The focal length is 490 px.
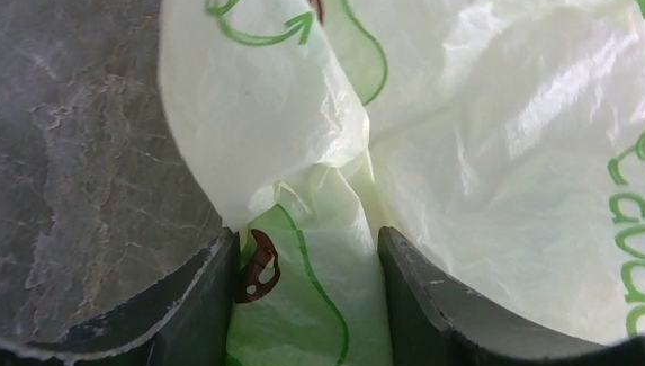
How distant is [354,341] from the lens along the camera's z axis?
0.377 ft

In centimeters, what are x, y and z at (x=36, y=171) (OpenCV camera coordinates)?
(-10.7, -0.4, 18.1)

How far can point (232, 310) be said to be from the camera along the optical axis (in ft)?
0.404

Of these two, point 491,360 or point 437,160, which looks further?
point 437,160

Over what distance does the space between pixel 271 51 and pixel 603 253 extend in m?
0.130

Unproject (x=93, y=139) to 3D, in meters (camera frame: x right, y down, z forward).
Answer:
(-0.095, -0.018, 0.201)

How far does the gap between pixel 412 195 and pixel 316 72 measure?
56 millimetres

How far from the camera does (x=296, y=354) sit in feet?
0.376

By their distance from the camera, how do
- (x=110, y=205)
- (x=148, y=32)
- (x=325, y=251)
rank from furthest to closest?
(x=148, y=32) > (x=110, y=205) > (x=325, y=251)

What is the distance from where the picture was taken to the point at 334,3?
0.492 feet

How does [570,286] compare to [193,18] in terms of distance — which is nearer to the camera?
[193,18]

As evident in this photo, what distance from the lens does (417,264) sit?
10.9 centimetres

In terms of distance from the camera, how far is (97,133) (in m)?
0.203

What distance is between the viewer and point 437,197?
0.164 meters

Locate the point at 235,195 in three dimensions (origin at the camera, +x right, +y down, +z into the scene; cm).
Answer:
(-2.3, 0.3, 13.1)

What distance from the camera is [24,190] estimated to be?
176 mm

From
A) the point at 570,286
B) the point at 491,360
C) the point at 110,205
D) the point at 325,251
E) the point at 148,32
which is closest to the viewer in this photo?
the point at 491,360

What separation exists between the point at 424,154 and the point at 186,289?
0.328 feet

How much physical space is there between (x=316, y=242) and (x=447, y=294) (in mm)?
37

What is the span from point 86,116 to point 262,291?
12.8 cm

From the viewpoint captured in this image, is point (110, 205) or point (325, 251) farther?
point (110, 205)

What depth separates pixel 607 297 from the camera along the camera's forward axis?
162 mm

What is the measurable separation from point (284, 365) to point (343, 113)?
0.064 meters
